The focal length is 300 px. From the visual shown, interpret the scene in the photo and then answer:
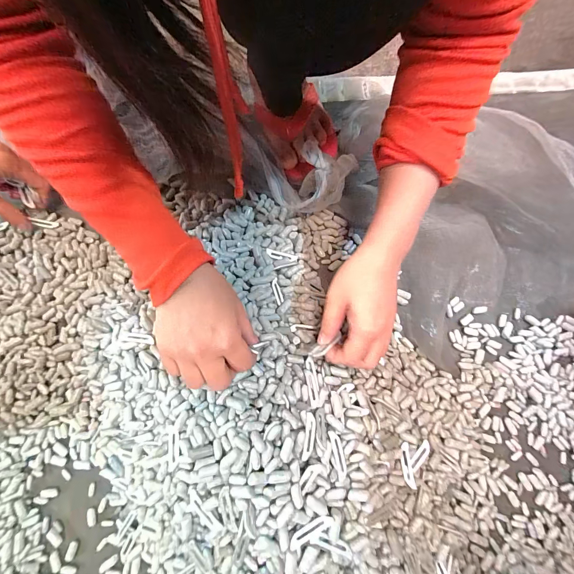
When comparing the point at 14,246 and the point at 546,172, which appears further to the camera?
the point at 14,246

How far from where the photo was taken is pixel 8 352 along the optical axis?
0.366m

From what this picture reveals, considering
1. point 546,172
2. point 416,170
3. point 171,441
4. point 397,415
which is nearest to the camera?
point 416,170

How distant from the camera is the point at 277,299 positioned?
356 millimetres

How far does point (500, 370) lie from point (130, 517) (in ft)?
1.527

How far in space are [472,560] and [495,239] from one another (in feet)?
1.282

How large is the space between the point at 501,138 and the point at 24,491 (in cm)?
70.2

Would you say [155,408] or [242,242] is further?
[242,242]

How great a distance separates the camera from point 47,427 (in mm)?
350

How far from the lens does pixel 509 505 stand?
340mm

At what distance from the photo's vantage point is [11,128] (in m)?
0.210

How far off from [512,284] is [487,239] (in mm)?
70

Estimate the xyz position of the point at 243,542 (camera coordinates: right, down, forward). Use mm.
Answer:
(-38, 219, 253)

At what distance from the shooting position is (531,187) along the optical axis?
368mm

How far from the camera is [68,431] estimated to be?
353 millimetres

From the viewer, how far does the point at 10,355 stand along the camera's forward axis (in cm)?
36.6

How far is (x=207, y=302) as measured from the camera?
0.816 feet

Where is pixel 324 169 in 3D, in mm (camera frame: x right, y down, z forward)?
(43, -137, 345)

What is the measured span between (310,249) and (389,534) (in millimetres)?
318

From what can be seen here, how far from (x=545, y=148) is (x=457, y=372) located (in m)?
0.280

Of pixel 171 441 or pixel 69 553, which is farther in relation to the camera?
pixel 69 553

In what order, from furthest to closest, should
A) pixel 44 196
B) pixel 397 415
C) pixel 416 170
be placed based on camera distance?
pixel 44 196
pixel 397 415
pixel 416 170

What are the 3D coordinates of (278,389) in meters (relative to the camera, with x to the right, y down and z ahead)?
(-0.008, 0.103, 0.300)
